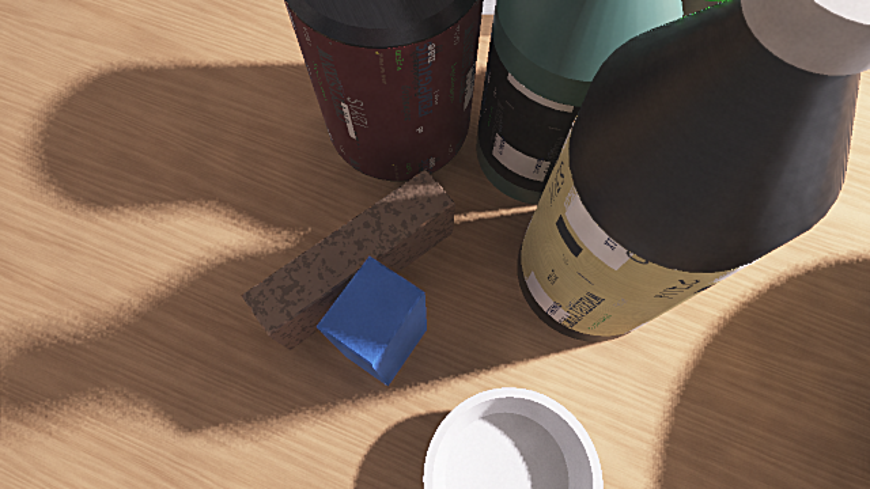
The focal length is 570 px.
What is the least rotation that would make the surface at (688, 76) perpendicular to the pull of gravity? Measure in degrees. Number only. 60
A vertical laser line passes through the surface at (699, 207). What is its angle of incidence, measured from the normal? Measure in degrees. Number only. 60
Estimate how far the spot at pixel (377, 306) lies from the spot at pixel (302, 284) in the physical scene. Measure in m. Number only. 0.05
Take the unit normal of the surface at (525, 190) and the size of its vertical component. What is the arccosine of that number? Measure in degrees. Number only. 89
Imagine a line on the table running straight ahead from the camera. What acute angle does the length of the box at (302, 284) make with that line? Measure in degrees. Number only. 52
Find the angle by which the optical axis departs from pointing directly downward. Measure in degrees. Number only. 19
